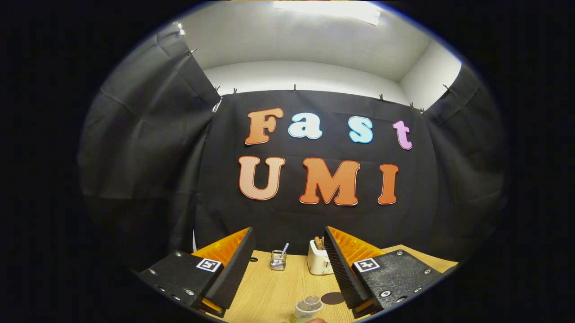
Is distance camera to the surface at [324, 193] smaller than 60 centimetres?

no

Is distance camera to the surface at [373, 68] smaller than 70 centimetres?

no

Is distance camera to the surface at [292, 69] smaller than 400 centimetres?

yes

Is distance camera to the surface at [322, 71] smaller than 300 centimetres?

yes

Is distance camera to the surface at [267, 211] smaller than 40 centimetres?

no

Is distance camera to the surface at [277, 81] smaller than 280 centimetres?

yes

